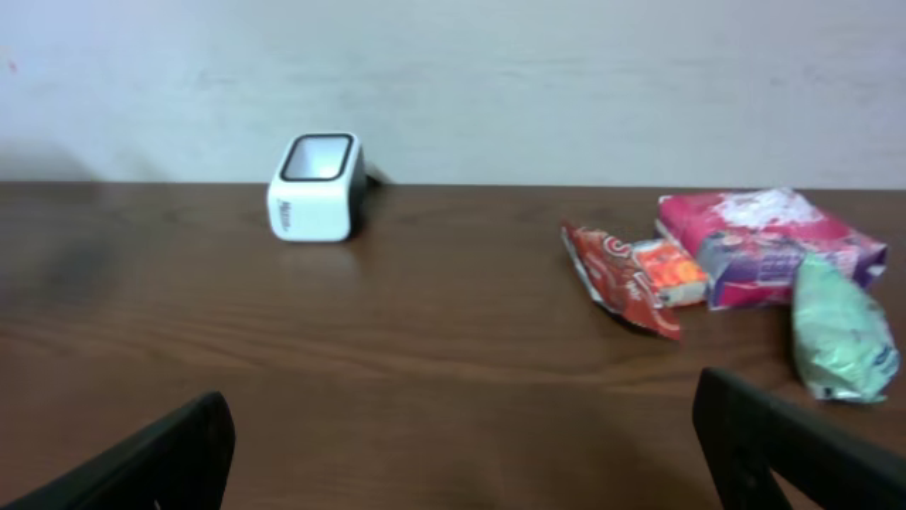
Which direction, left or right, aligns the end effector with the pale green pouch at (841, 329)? right
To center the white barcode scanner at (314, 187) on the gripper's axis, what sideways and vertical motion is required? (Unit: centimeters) 13.8 to the left, 6.2 down
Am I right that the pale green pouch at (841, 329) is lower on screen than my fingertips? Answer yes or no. no
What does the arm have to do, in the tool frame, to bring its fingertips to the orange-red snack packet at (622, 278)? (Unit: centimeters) 13.5 to the right, 9.8 down, 25.1 forward
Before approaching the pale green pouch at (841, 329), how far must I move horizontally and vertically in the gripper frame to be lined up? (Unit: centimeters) 24.3 to the right, 8.9 down
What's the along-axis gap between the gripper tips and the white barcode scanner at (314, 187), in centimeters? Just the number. 37.8
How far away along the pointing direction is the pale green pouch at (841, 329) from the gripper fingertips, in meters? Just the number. 0.168
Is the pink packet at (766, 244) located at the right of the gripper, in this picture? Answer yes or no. yes
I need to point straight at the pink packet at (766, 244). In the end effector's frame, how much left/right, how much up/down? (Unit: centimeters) 24.7 to the right, 7.0 down
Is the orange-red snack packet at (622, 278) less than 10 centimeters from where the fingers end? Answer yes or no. no
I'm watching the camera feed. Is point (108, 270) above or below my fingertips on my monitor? above
